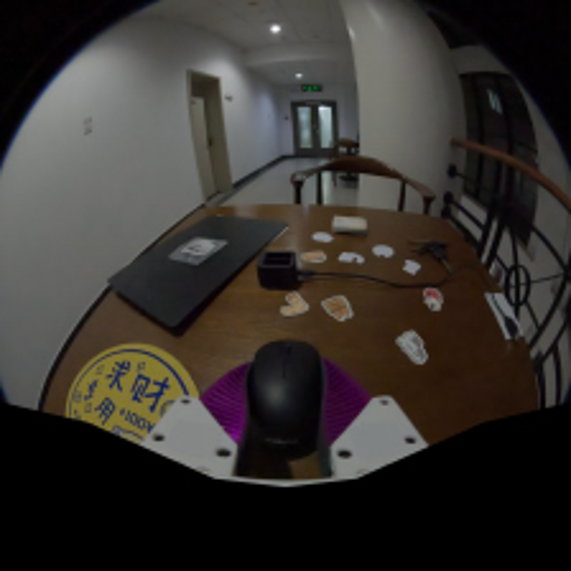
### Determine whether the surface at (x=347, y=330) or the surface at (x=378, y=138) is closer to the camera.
The surface at (x=347, y=330).

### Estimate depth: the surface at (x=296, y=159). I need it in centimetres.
Roughly 618.3 cm.

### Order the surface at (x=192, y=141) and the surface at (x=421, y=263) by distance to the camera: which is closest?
The surface at (x=421, y=263).

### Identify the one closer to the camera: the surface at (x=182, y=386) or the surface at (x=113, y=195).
The surface at (x=182, y=386).

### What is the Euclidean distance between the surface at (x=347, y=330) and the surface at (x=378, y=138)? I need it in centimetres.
Roughly 149.7 cm.

